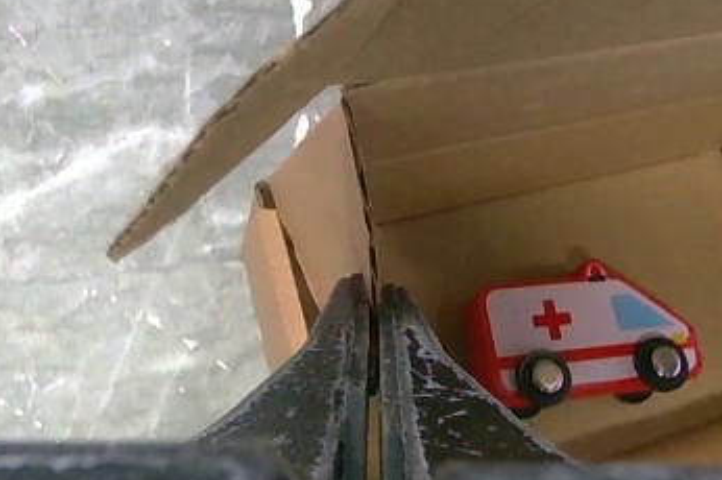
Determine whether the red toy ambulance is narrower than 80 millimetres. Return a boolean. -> true
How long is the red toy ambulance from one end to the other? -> about 67 millimetres
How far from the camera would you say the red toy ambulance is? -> about 245 millimetres
